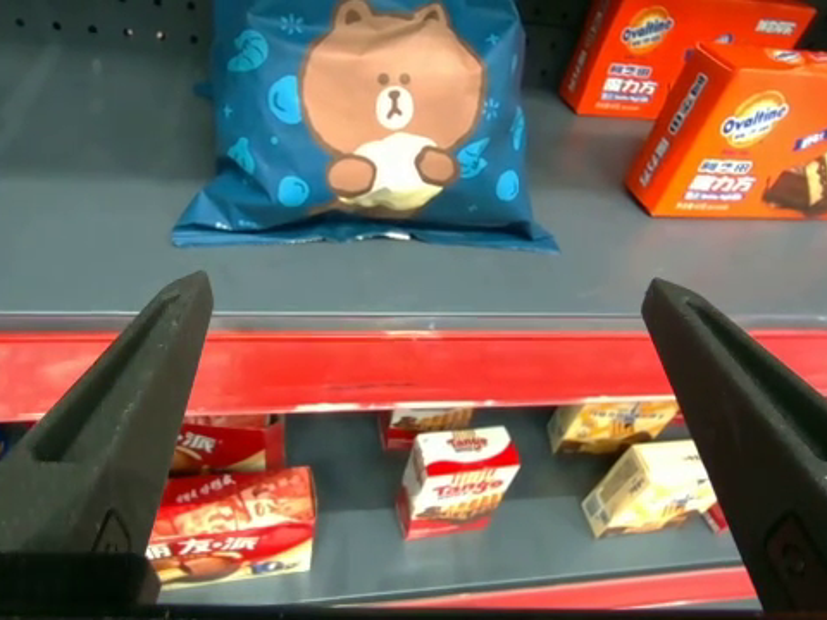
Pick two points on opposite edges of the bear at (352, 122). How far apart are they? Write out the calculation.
True size ≈ 16.9 cm
Endpoints: (216, 121), (524, 125)
Size in pixels = √((524 - 216)² + (125 - 121)²) = 308 px
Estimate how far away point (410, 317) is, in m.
0.287
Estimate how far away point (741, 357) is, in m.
0.096
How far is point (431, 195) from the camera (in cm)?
31.1
